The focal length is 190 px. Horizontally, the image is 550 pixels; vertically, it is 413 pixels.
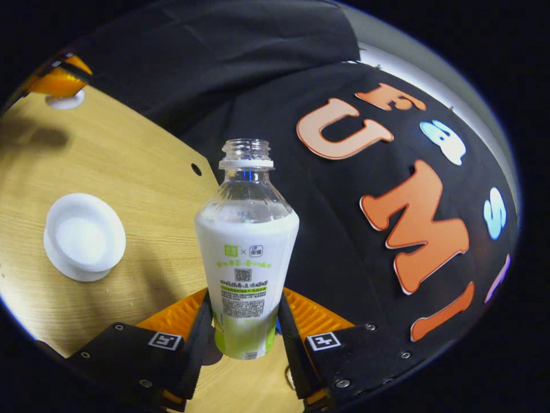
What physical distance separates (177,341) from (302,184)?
0.57 metres

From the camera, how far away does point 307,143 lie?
62.7cm

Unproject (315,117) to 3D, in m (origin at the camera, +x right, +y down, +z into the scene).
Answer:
(0.180, -0.405, 0.653)

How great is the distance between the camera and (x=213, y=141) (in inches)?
30.22

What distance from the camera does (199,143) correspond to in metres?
0.79

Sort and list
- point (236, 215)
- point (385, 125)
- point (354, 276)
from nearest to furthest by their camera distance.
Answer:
point (236, 215)
point (354, 276)
point (385, 125)

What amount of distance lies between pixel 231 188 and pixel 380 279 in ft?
1.73

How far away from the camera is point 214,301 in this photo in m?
0.10

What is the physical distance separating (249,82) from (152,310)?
991 mm

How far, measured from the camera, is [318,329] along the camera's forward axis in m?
0.08

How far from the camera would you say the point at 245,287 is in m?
0.09

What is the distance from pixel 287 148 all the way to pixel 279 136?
80mm

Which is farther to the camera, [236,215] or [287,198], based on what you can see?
[287,198]

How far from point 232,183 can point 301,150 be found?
582 mm

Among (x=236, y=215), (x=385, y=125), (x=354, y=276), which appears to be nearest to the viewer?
(x=236, y=215)

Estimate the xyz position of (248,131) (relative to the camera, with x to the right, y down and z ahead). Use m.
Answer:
(-0.103, -0.365, 0.723)

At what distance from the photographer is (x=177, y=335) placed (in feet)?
0.21

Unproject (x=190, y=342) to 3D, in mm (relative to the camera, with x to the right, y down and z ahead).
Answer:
(-37, 76, 59)

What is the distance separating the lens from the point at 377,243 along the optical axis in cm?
45.9

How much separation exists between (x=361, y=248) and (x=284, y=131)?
0.55 metres

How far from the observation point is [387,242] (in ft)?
1.47

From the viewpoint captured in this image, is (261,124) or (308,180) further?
(261,124)

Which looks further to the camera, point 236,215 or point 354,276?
point 354,276
